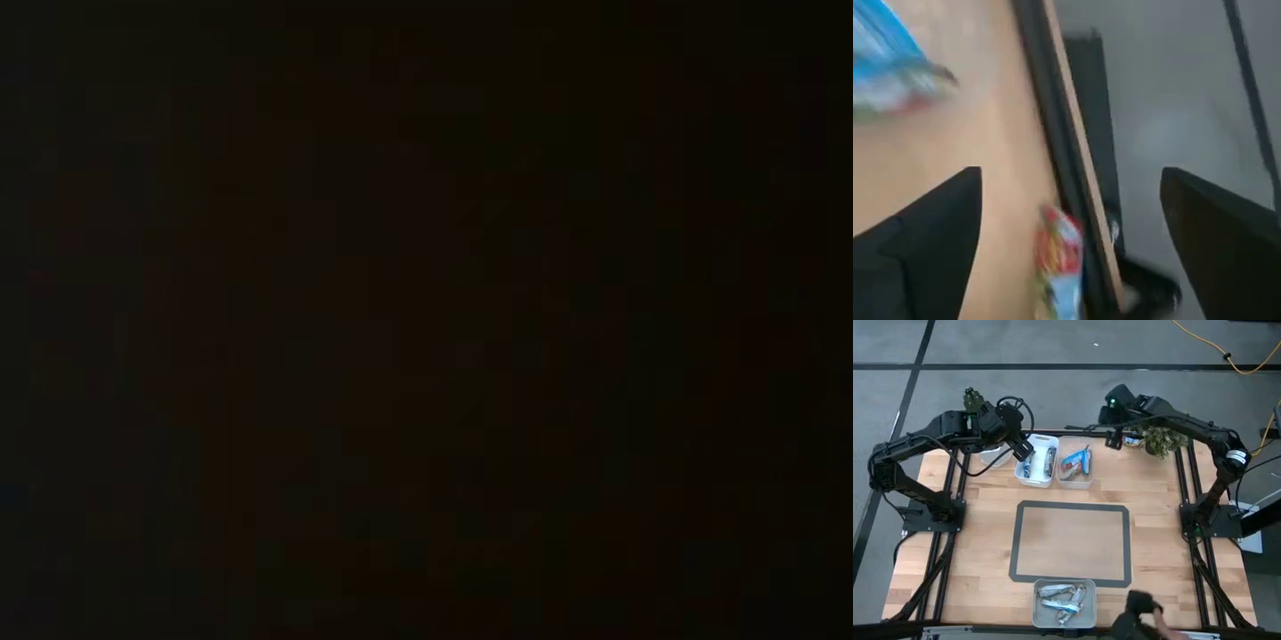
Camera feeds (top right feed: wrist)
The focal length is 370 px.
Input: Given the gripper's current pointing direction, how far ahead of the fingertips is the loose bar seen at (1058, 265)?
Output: Approx. 5.0 in.
